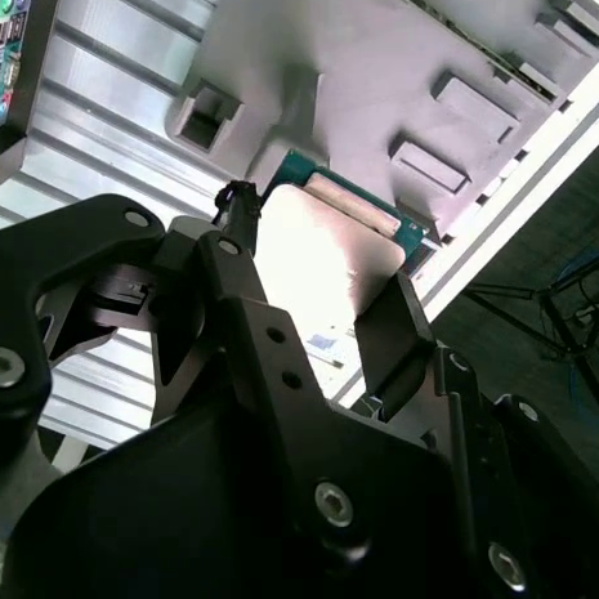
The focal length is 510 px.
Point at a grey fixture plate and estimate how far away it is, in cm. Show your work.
Location: (412, 112)
Opposite edges: (210, 24), (545, 119)
Apparent size = sqrt((545 - 210)**2 + (119 - 24)**2) = 348 px
True size ~ 22.3 cm
Depth = focal length * true size / apparent size = 510 * 22.3 / 348 = 32.7 cm
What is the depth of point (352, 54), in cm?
31.7
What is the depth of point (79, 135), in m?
0.37
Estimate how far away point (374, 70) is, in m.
0.32
